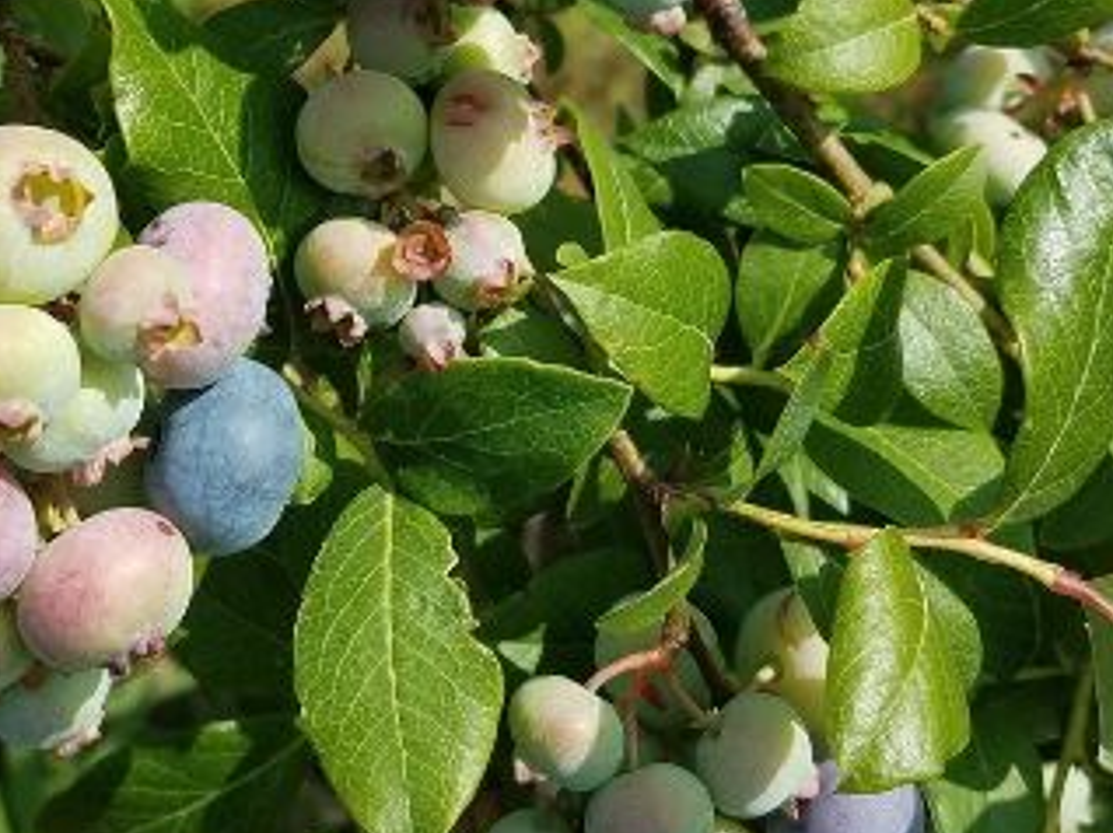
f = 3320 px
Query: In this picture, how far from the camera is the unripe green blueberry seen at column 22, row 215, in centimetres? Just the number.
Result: 23.3
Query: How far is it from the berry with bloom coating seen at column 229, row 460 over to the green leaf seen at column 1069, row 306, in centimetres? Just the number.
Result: 7.3
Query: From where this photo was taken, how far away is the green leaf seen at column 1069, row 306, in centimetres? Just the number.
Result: 26.9
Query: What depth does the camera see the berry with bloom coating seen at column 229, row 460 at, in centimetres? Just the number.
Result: 23.9
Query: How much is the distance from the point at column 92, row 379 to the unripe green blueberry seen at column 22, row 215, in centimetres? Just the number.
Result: 1.3
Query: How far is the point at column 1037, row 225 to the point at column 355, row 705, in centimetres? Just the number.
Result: 6.9
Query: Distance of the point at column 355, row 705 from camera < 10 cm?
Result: No.
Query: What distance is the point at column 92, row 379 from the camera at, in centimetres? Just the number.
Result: 23.8
